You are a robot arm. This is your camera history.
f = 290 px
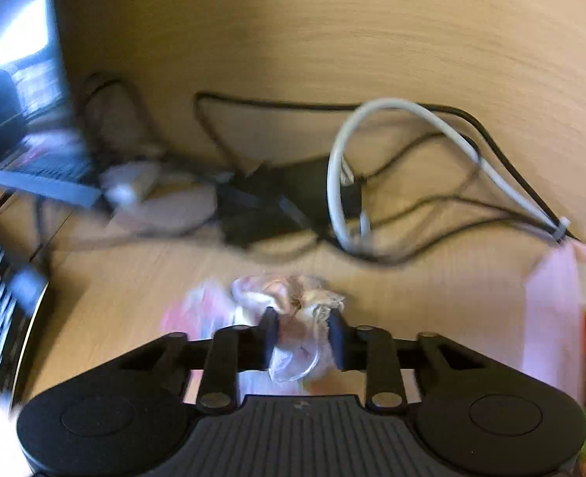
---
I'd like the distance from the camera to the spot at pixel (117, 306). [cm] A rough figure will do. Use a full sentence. In camera coordinates, the spot at pixel (117, 306) has a depth of 21 centimetres.
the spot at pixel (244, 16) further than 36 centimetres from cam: No.
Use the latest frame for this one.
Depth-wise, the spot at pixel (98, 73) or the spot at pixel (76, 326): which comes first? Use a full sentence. Of the spot at pixel (98, 73) and the spot at pixel (76, 326), the one in front from the camera's view is the spot at pixel (76, 326).
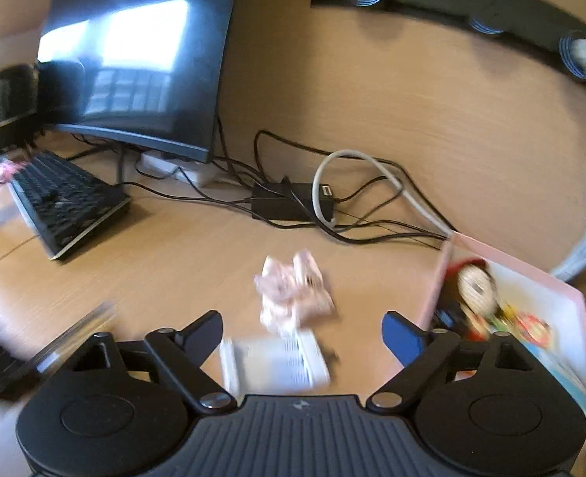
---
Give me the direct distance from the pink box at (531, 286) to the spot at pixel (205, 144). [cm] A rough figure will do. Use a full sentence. The distance of the pink box at (531, 286) from the spot at pixel (205, 144) is about 43 centimetres.
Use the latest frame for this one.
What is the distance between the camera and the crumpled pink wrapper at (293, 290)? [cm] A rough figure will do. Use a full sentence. In camera coordinates, the crumpled pink wrapper at (293, 290) has a depth of 24 centimetres.
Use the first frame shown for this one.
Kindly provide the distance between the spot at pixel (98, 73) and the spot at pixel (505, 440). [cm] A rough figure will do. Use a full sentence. Between the spot at pixel (98, 73) and the spot at pixel (505, 440), the distance is 40 centimetres.
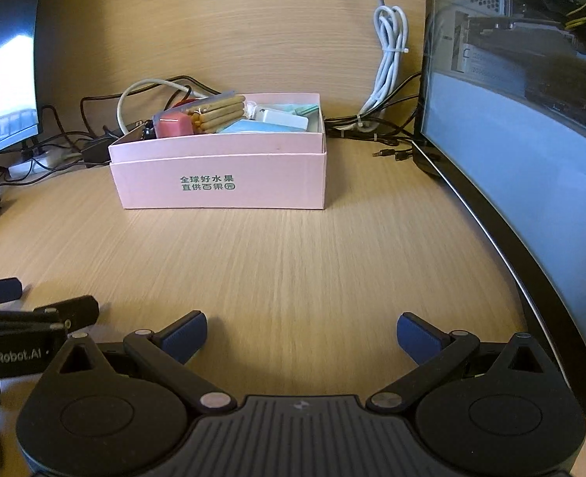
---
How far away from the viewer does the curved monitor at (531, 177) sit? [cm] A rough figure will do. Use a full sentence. From where the picture was taken, the curved monitor at (531, 177) is about 14 centimetres away.
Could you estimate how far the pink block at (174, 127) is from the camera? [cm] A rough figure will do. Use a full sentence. The pink block at (174, 127) lies at roughly 24 centimetres from the camera.
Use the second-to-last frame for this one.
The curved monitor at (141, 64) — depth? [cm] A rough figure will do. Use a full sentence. Measured from the camera, the curved monitor at (141, 64) is 33 centimetres away.
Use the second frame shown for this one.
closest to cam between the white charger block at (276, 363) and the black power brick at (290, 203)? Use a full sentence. The white charger block at (276, 363) and the black power brick at (290, 203) differ in depth, and the closer of them is the white charger block.
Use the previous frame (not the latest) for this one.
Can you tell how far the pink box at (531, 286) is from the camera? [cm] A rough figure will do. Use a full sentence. The pink box at (531, 286) appears at a camera distance of 26 centimetres.
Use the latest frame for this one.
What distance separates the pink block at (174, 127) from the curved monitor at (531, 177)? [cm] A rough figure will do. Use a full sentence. The direct distance between the pink block at (174, 127) and the curved monitor at (531, 177) works out to 29 centimetres.
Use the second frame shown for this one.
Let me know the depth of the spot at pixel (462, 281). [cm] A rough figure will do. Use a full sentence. Along the camera's viewing axis, the spot at pixel (462, 281) is 24 centimetres out.
